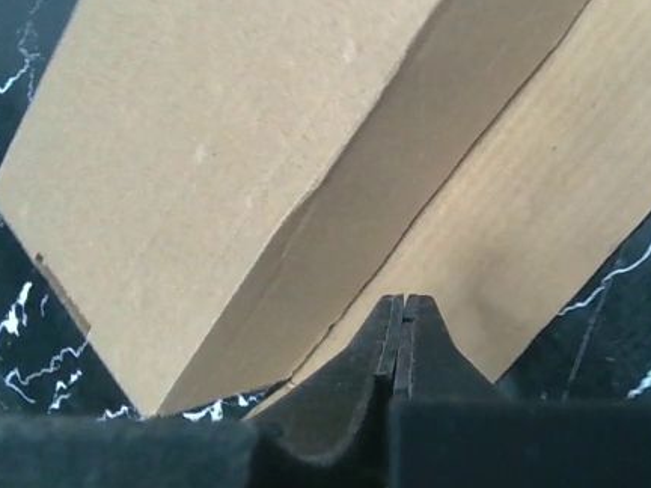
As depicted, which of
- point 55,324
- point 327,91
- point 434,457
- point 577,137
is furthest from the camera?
point 55,324

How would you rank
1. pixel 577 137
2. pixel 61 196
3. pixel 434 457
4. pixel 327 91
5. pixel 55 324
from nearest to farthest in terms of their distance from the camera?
1. pixel 434 457
2. pixel 327 91
3. pixel 577 137
4. pixel 61 196
5. pixel 55 324

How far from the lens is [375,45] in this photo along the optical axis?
0.132 metres

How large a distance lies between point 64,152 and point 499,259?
121 mm

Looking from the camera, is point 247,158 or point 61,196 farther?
point 61,196

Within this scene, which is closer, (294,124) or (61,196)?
(294,124)

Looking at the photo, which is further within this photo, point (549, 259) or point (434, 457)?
point (549, 259)

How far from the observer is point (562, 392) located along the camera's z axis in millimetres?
165

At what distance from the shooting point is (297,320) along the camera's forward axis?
0.183m

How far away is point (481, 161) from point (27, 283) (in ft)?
0.670

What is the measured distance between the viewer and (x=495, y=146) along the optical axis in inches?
6.76

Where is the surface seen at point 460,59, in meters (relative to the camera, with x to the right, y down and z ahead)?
(0.030, -0.040, 0.139)

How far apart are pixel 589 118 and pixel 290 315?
0.307 ft

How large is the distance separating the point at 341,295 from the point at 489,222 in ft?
0.156

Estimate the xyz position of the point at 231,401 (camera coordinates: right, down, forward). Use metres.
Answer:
(-0.031, 0.053, 0.231)

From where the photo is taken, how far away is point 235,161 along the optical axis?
15.3cm

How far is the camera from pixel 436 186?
0.581 feet

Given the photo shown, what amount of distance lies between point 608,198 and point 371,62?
70 mm

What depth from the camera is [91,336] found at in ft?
0.602

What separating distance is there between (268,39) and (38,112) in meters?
0.081

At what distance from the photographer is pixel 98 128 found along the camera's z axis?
180mm

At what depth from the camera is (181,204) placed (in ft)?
0.536

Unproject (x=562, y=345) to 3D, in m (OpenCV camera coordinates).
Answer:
(0.062, 0.027, 0.165)
